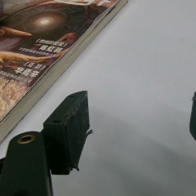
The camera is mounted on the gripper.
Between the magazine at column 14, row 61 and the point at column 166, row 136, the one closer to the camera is the point at column 166, row 136.
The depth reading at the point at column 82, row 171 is eleven centimetres.
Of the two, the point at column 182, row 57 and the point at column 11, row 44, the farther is the point at column 11, row 44.
